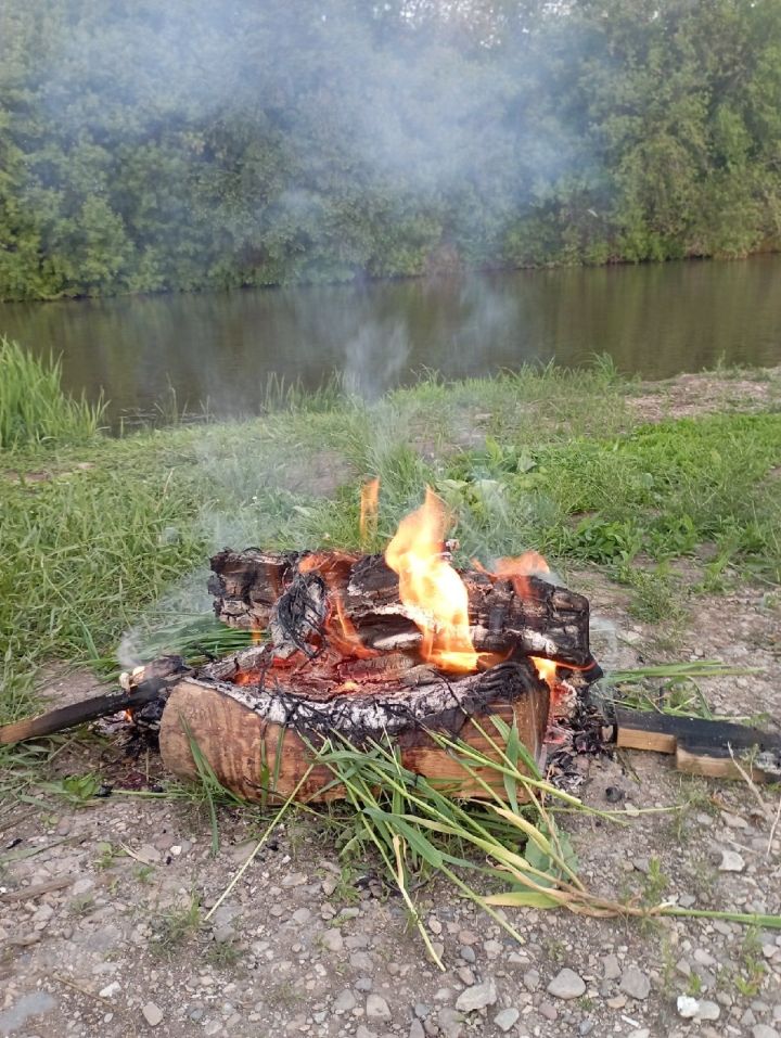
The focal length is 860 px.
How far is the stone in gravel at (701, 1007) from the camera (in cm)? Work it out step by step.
Opposite edges: (676, 1004), (719, 1015)
Physical span ≈ 3.6 cm
Apparent span = √((719 - 676)² + (1015 - 1004)²) = 44 px
Depth = focal length × physical span / apparent span = 860 × 3.6 / 44 = 70.4 cm
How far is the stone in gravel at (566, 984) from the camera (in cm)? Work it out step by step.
Opposite edges: (577, 974), (555, 997)
Physical span ≈ 2.7 cm
Apparent span = √((577 - 555)² + (997 - 974)²) = 32 px
Depth = focal length × physical span / apparent span = 860 × 2.7 / 32 = 72.6 cm
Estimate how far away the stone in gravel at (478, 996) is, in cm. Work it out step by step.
Opposite edges: (455, 1006), (496, 990)
Physical span ≈ 3.6 cm
Apparent span = √((496 - 455)² + (1006 - 990)²) = 44 px
Depth = focal length × physical span / apparent span = 860 × 3.6 / 44 = 70.4 cm
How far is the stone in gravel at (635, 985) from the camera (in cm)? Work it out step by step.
Opposite edges: (635, 966), (635, 999)
Physical span ≈ 2.7 cm
Apparent span = 999 - 966 = 33 px
Depth = focal length × physical span / apparent span = 860 × 2.7 / 33 = 70.4 cm
